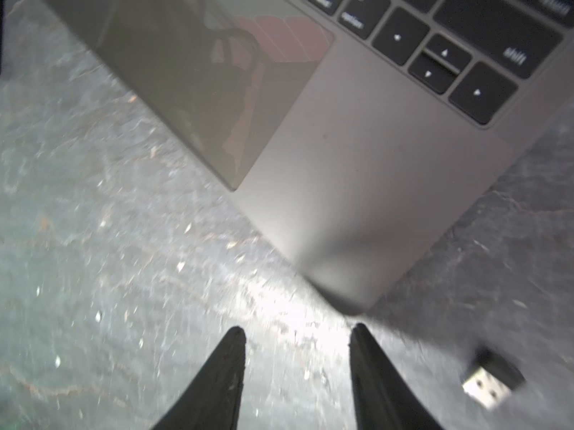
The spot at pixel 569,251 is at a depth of nine centimetres.
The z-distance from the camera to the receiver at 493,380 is ten centimetres.
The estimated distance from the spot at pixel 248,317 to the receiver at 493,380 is twelve centimetres.
